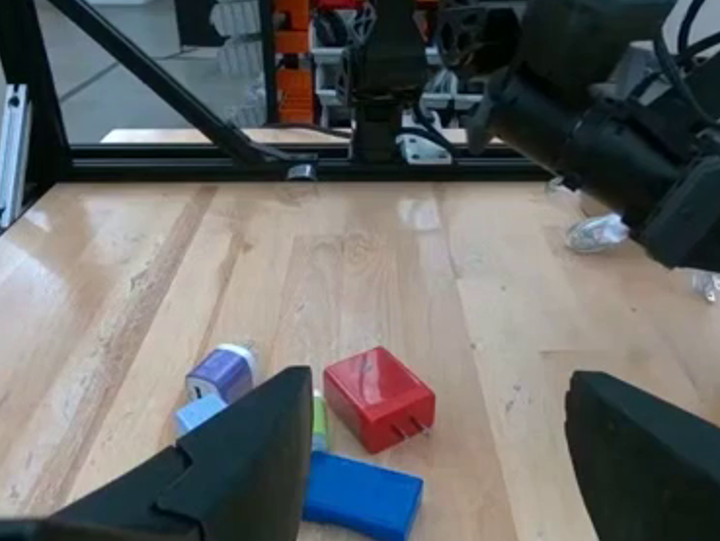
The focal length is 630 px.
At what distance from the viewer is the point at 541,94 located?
359mm

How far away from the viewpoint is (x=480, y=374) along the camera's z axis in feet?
1.383

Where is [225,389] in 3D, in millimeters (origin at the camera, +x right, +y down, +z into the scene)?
(-81, 72, 381)

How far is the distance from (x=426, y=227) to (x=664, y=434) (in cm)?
53.9

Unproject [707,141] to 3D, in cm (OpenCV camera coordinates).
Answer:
(19.3, -7.1, 34.4)

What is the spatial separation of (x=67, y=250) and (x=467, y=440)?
15.74 inches

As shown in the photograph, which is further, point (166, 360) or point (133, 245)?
point (133, 245)

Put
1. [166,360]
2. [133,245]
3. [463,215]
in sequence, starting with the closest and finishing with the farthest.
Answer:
[166,360]
[133,245]
[463,215]

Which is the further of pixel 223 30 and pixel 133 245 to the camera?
pixel 223 30

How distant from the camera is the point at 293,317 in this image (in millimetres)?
480

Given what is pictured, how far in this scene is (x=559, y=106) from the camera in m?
0.358

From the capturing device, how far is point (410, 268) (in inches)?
21.26

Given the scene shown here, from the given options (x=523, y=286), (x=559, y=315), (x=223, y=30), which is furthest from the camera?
(x=223, y=30)

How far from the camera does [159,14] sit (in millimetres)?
4832

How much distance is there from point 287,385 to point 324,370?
297 mm

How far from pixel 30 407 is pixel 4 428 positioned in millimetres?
19

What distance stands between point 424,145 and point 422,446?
1.422ft

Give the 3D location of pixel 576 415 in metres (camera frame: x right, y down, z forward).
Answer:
(0.034, 0.023, 0.099)

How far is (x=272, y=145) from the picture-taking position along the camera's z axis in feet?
2.436

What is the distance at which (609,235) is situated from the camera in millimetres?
546

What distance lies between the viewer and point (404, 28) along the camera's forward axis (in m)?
0.611

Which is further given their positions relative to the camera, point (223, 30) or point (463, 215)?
point (223, 30)

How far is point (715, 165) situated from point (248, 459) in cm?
29.3
